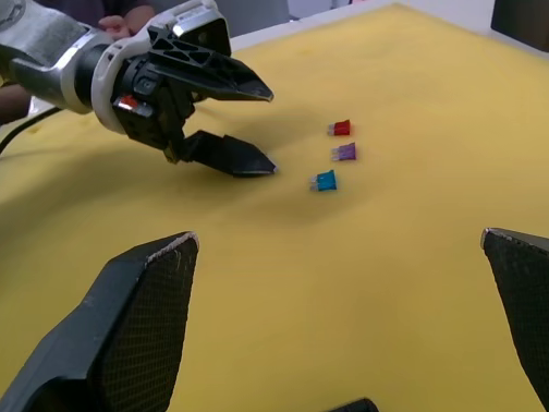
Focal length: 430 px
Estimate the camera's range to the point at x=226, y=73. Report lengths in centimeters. 28.3 cm.
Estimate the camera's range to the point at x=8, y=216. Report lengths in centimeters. 35.7 cm.
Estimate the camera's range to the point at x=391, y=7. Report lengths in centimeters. 64.6 cm.
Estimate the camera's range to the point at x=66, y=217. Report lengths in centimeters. 33.6 cm.
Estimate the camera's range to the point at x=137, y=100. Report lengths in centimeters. 29.3 cm.
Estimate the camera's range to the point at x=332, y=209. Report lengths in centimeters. 28.2 cm.
